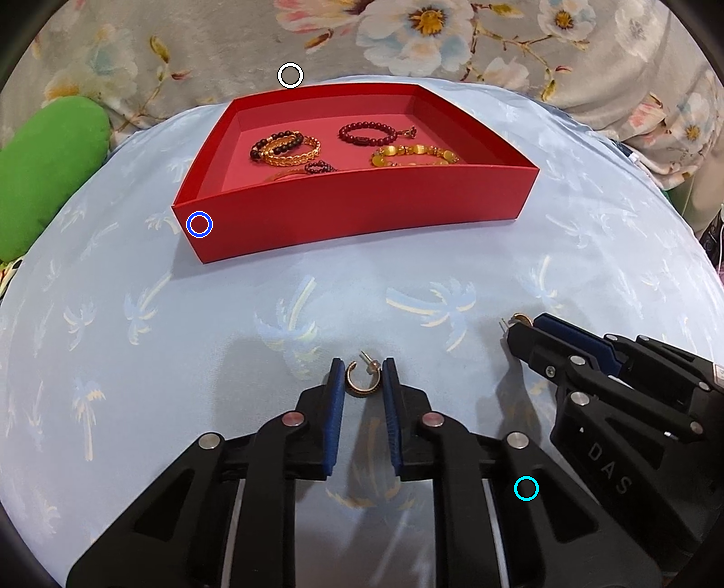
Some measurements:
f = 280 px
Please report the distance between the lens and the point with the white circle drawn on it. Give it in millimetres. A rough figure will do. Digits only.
381
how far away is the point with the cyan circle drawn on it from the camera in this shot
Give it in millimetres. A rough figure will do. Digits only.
46
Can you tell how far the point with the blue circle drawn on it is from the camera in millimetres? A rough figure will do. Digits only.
134
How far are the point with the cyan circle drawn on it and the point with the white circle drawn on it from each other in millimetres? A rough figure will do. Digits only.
583
